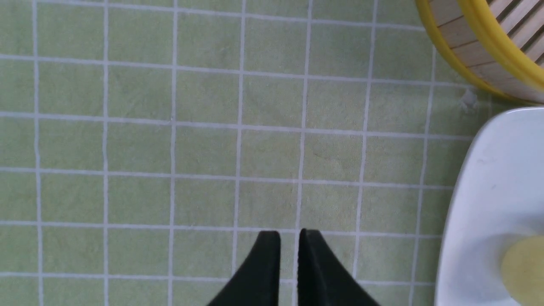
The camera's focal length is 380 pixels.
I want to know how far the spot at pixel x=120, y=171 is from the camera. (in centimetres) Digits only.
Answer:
28.7
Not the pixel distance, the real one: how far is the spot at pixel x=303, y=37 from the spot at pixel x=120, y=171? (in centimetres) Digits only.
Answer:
16.8
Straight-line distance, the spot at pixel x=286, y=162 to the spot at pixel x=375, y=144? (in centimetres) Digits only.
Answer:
7.1
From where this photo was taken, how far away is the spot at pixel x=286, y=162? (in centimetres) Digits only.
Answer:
29.6
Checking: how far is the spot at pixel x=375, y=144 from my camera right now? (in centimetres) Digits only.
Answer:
29.9
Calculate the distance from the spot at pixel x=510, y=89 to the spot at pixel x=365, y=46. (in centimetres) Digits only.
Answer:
10.7
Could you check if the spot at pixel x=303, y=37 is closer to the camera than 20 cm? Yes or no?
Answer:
no
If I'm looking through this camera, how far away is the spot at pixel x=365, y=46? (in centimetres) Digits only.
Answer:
29.1
